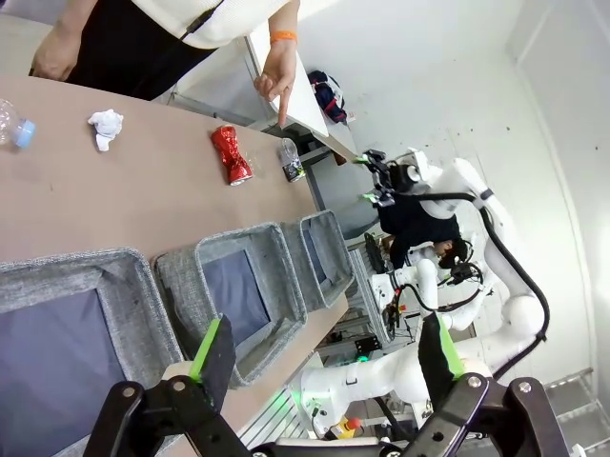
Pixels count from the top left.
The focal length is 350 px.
From the viewpoint of this photo, the blue cap near 25,135 is 289 mm away.
The estimated distance from the spot at 497,80 to the crushed red can near 231,155 is 3301 mm.
The spot at 153,157 and the crushed red can near 231,155 differ in depth, and the closer of them is the spot at 153,157.
The estimated distance from the blue cap near 25,135 to the spot at 336,199 is 3446 mm.
The 3D distance between the spot at 570,28 and the spot at 168,227 comes to 2624 mm.
Of the spot at 168,227 and the spot at 497,80, the shallower in depth is the spot at 168,227.
The distance from the camera to the spot at 336,199 is 3666 mm.
Ranking the spot at 570,28 and the spot at 550,286 by depth, the farther comes out as the spot at 550,286.
